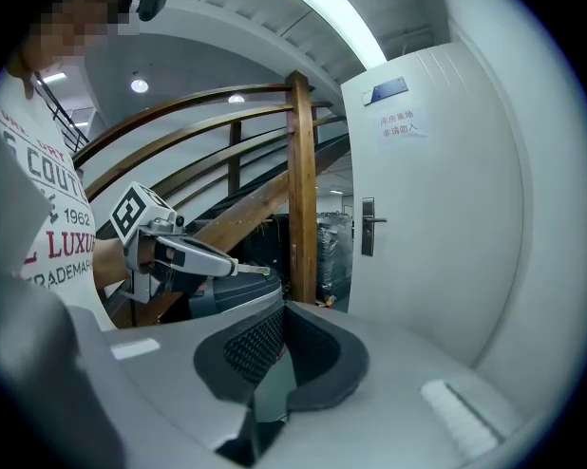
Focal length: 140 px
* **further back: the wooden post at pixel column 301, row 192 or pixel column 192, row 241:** The wooden post at pixel column 301, row 192
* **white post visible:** Nope
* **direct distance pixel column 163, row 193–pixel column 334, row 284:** 1731mm
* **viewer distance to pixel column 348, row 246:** 1699mm
